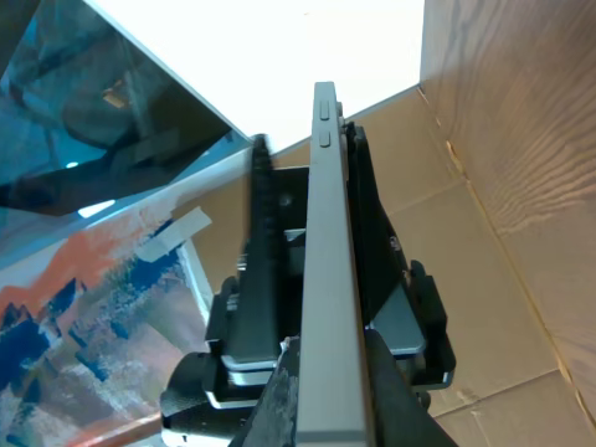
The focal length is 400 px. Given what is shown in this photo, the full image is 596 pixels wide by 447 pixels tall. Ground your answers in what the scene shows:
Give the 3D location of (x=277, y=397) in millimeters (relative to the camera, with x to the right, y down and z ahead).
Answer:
(-4, 33, 76)

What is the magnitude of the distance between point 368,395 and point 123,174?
33.50 inches

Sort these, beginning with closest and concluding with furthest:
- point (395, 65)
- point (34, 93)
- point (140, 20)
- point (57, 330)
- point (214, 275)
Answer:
1. point (140, 20)
2. point (34, 93)
3. point (395, 65)
4. point (214, 275)
5. point (57, 330)

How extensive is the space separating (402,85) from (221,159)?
0.408 m

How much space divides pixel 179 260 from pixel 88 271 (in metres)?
0.229

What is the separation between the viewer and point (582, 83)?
29.5 centimetres

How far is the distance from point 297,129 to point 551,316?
56.3 cm

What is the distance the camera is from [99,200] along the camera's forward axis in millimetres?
903

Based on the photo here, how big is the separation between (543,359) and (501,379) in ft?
0.267

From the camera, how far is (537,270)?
59.0 centimetres

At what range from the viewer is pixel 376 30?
59.0cm

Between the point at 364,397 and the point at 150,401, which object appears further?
the point at 150,401

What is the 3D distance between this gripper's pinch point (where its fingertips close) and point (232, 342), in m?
0.052

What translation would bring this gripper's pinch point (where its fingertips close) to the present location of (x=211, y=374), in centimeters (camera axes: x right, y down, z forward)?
(-3.5, 1.7, 4.3)

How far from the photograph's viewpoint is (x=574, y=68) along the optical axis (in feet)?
0.976

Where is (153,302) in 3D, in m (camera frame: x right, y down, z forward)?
(-0.310, 0.170, 0.889)

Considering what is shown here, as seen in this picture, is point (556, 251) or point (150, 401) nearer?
point (556, 251)

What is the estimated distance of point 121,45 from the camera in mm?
523

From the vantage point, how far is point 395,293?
129mm

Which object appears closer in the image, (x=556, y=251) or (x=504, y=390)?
(x=556, y=251)

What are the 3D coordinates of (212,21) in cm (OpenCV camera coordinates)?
(-10.0, -23.9, 48.1)

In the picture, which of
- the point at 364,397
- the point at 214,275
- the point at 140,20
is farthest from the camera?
the point at 214,275

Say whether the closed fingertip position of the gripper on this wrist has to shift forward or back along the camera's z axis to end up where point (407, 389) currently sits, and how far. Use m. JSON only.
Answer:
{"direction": "back", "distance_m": 0.024}

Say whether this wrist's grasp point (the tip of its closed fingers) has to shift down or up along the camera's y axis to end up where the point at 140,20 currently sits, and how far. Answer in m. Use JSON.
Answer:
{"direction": "up", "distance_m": 0.261}

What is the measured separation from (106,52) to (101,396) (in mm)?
722

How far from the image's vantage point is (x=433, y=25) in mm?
563

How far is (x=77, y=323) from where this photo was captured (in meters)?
0.932
